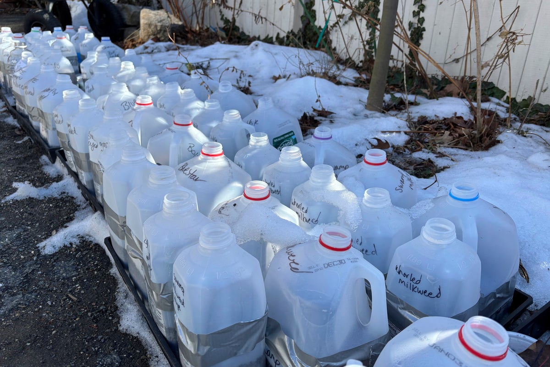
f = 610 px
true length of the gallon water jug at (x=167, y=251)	21.4 cm.
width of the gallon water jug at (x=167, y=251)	8.1 cm.
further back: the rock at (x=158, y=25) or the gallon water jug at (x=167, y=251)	The rock.
